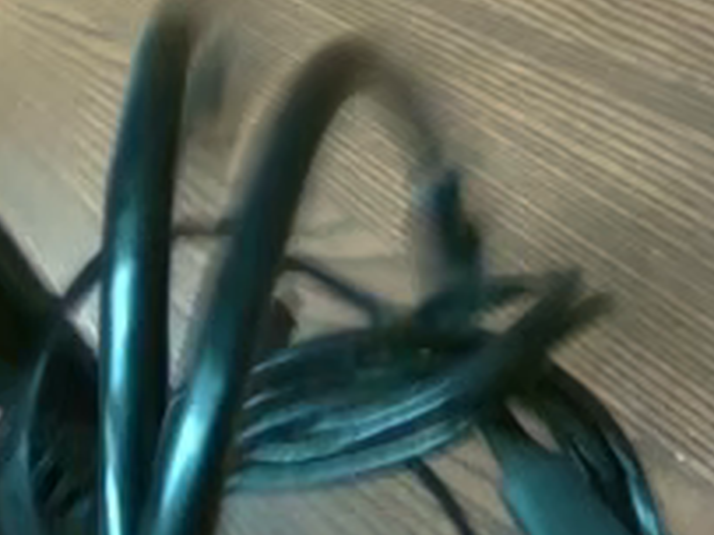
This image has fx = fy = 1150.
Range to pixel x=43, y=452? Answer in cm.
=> 18.3
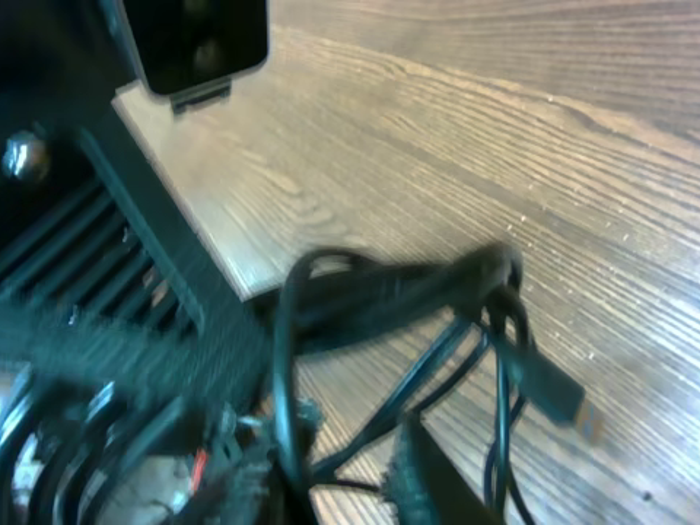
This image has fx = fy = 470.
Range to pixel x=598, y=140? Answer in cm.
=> 29.2
